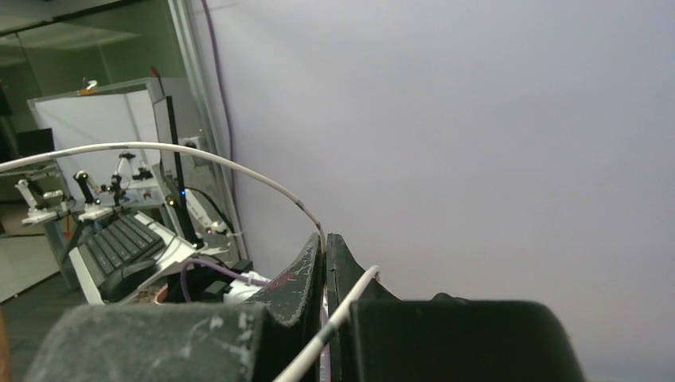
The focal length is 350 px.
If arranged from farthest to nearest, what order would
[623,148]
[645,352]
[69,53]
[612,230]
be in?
1. [69,53]
2. [645,352]
3. [612,230]
4. [623,148]

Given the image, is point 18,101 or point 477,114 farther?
point 18,101

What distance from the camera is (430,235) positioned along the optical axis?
73.4 centimetres

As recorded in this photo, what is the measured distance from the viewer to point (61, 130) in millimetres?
3020

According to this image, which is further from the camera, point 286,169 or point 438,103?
point 286,169

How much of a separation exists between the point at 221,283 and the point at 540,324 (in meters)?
0.493

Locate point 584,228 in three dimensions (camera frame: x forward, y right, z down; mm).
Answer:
(656, 476, 68)

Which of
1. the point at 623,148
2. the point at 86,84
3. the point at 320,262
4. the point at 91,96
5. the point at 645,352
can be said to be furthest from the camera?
the point at 91,96

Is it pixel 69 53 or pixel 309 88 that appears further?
pixel 69 53

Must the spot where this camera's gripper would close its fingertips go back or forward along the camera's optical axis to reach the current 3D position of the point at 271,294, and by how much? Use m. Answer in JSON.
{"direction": "back", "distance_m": 0.068}

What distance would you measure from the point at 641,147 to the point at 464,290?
418mm

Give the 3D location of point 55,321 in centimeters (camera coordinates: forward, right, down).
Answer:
(269.6, -224.0, 102.0)

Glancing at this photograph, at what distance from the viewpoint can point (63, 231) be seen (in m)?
2.995

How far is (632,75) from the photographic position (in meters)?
0.562

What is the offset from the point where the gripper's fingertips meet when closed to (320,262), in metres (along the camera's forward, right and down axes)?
(-0.041, -0.001, 0.001)

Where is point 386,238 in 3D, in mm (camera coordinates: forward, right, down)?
(759, 107, 99)

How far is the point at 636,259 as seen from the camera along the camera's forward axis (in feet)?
2.138

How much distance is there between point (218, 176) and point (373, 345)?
801 mm

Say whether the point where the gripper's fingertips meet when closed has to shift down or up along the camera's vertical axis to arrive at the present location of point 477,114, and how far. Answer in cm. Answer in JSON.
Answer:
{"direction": "up", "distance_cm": 16.7}

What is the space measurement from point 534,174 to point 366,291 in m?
0.672

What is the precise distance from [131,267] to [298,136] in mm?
405

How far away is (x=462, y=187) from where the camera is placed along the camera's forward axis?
68.5 centimetres

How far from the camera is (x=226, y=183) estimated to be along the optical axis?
787 millimetres

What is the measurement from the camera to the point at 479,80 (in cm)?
61.8

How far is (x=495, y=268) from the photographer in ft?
2.372

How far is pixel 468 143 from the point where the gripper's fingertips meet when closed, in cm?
57.8

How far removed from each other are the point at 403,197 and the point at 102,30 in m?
4.124
